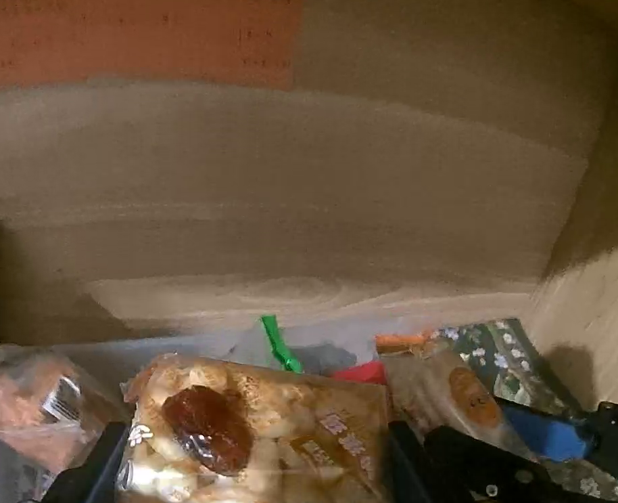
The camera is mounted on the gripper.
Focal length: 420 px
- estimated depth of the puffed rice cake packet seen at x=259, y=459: 3in
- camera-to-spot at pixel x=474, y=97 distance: 11in
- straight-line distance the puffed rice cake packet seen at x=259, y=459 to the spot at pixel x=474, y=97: 11in
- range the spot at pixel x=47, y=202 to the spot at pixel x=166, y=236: 3in
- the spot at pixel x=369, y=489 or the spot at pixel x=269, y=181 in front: the spot at pixel x=369, y=489
